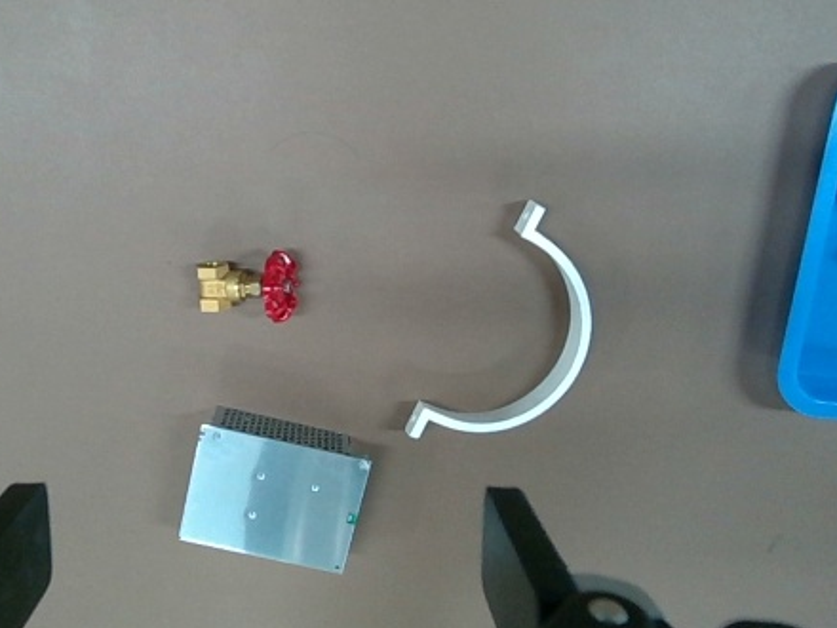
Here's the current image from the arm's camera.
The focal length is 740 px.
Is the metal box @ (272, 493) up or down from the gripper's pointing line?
down
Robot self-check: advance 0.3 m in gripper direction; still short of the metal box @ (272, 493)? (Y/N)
Y
